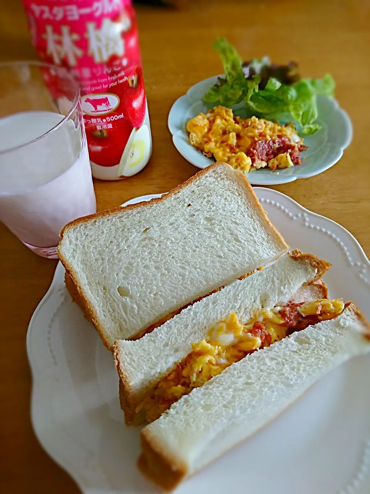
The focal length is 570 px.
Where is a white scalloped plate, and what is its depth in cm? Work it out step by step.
Location: (311, 157)
Opposite edges: (168, 123), (345, 146)
Span in pixels = √((345 - 168)² + (146 - 123)²) = 178 px
Actual span ≈ 13.8 cm
Distance from the camera = focal length × actual span / span in pixels = 570 × 13.8 / 178 = 44.2 cm
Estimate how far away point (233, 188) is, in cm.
37.9
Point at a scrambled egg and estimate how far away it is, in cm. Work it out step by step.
Location: (226, 351)
Opposite edges: (136, 408), (340, 299)
Span in pixels = √((340 - 136)² + (408 - 299)²) = 231 px
Actual span ≈ 12.5 cm
Distance from the camera = focal length × actual span / span in pixels = 570 × 12.5 / 231 = 30.8 cm
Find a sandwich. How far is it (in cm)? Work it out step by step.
Location: (165, 252)
Opposite edges: (71, 293), (262, 208)
Span in pixels = √((262 - 71)² + (293 - 208)²) = 209 px
Actual span ≈ 12.8 cm
Distance from the camera = focal length × actual span / span in pixels = 570 × 12.8 / 209 = 34.9 cm
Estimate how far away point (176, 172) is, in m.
0.430
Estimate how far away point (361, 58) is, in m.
0.538
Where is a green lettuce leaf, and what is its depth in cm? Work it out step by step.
Location: (271, 93)
Opposite edges: (218, 78), (316, 107)
Span in pixels = √((316 - 218)² + (107 - 78)²) = 102 px
Actual span ≈ 8.0 cm
Distance from the camera = focal length × actual span / span in pixels = 570 × 8.0 / 102 = 44.7 cm
